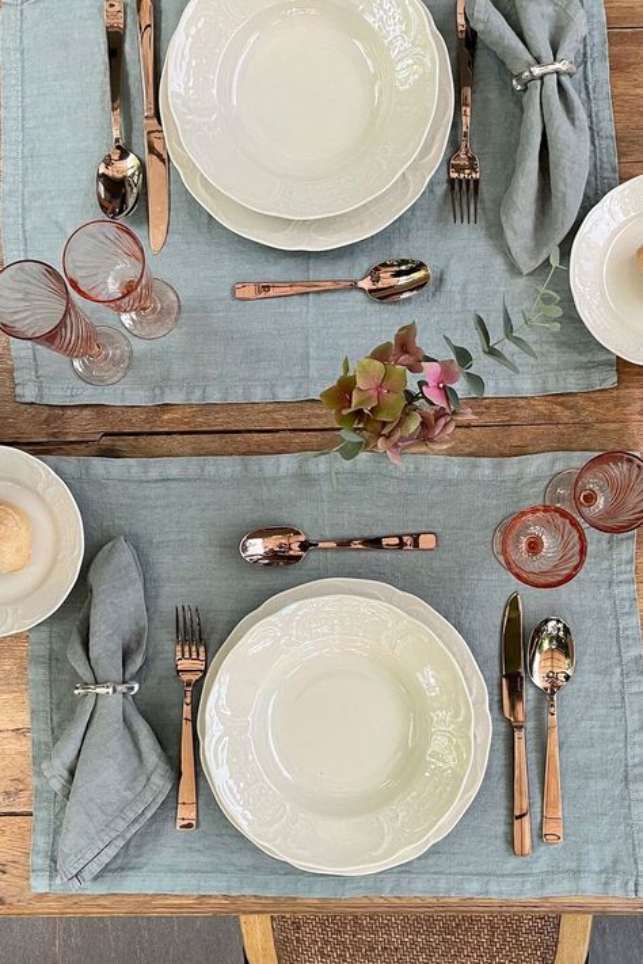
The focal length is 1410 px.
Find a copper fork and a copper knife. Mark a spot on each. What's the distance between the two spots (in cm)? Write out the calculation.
Copper fork: at (189, 679), depth ≈ 127.2 cm
Copper knife: at (516, 715), depth ≈ 125.7 cm
Gap in the image plane ≈ 29.3 cm
Depth gap = 127.2 − 125.7 = 1.5 cm
Total distance = √(gap in the image plane² + depth gap²) = √(29.3² + 1.5²) = 29.3 cm
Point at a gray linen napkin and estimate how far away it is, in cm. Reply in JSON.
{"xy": [107, 726], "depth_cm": 124.3}
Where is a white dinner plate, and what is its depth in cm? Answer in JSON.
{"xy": [328, 225], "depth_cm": 128.9}
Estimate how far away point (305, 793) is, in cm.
124.0
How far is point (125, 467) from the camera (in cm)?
130.0
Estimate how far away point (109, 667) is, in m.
1.251
